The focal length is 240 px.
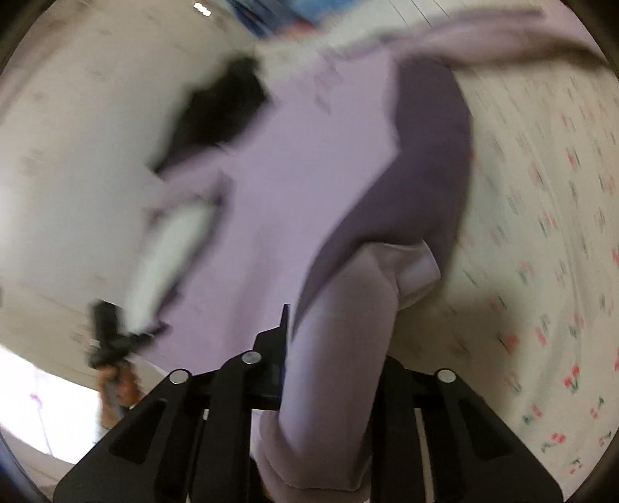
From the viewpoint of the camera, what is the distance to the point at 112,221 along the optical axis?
74.2 cm

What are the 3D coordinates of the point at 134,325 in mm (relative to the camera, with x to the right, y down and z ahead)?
(-504, 218, 533)

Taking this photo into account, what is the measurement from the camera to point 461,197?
16.0cm

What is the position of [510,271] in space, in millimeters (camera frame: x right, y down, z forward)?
(145, 14, 123)

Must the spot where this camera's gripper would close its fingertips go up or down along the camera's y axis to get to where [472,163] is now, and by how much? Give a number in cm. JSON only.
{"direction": "up", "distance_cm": 11.5}

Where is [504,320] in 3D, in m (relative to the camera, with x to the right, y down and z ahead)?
(0.135, 0.048, 0.116)

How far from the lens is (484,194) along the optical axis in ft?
0.501

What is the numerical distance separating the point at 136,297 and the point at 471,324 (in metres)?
0.757

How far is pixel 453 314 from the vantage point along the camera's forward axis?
14.6 cm

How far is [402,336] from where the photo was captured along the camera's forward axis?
170 mm

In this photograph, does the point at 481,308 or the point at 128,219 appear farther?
the point at 128,219

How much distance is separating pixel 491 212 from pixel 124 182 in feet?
3.762

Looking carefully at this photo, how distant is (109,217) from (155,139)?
407mm

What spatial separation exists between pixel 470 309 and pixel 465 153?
13.2 cm

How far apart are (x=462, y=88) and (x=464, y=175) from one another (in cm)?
14.3

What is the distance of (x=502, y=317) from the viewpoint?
0.386ft

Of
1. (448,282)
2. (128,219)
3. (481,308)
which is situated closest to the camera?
(481,308)

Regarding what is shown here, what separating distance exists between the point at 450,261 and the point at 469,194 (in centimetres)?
6.1

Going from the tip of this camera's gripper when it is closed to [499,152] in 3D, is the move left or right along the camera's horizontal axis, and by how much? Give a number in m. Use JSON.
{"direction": "right", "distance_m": 0.173}

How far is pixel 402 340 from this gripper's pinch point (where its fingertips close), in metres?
0.091

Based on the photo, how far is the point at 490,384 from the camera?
0.345 feet

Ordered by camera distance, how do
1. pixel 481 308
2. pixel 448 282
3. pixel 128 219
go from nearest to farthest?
pixel 481 308
pixel 448 282
pixel 128 219

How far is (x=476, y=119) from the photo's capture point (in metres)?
0.170

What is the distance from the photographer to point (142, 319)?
506 mm

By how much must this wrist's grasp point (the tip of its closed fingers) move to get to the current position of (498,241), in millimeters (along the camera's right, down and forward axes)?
(142, -44, 7)

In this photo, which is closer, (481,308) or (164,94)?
(481,308)

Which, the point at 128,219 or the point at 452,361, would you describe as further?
the point at 128,219
